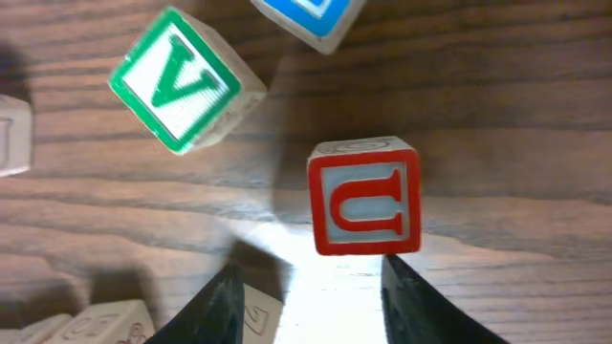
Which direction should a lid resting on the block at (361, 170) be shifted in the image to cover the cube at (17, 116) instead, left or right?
left
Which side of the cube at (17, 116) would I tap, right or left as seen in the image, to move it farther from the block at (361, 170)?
right
